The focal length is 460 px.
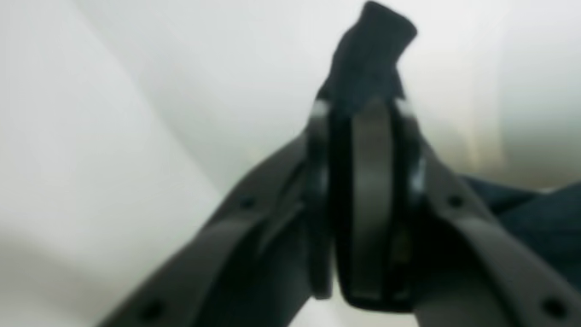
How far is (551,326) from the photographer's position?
0.183 feet

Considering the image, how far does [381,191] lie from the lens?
0.307 feet

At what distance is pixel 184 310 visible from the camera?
0.214 feet

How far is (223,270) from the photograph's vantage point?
0.236 ft

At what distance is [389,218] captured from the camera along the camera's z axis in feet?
0.309

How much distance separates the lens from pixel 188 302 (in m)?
0.066

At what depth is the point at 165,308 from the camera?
0.067 meters

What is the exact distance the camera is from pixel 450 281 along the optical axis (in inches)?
3.13

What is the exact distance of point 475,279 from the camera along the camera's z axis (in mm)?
69
